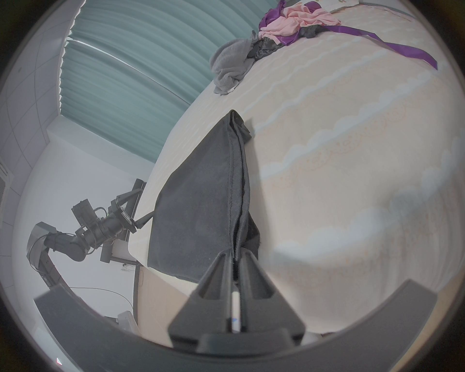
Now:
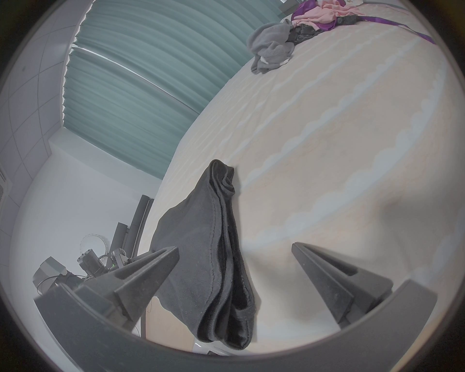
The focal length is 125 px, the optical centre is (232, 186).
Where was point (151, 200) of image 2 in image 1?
[144, 183]
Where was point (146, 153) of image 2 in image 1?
[139, 138]
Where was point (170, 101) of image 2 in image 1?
[162, 91]
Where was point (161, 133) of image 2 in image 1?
[153, 120]
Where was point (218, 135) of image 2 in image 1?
[179, 152]
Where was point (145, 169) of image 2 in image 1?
[139, 154]
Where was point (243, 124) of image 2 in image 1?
[187, 152]
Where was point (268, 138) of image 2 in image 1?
hidden
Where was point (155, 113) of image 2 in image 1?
[148, 102]
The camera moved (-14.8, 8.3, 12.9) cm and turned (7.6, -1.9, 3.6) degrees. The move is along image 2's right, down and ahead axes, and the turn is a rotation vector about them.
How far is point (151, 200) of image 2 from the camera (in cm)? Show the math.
Same point in image 1: (144, 183)
Lens distortion: too large to triangulate
Depth: about 213.0 cm
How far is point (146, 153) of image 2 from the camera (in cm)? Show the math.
Same point in image 1: (139, 138)
Lens distortion: too large to triangulate
Depth: about 192.4 cm
